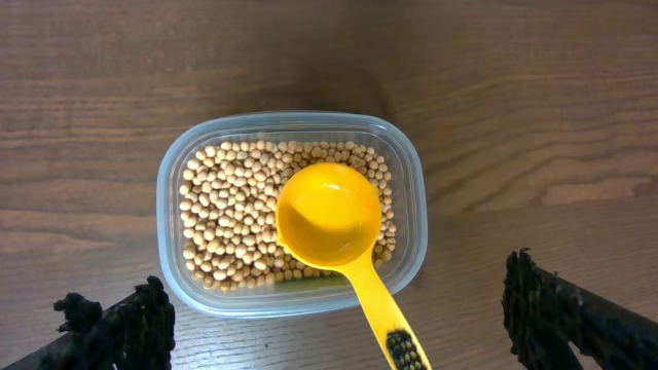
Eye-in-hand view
In this image, the depth of point column 523, row 249 is roughly 0.301 metres.
The distance from the camera to point column 292, row 274 is 0.217 metres.
In this image, the depth of point column 230, row 321 is roughly 0.257 metres.
Comparing how far point column 483, row 297 and point column 93, row 333 are from the camera, the nearer is point column 93, row 333.
Looking through the camera, point column 132, row 179 is about 0.252 metres away.
The camera sees point column 609, row 197 at a depth of 0.323 metres.
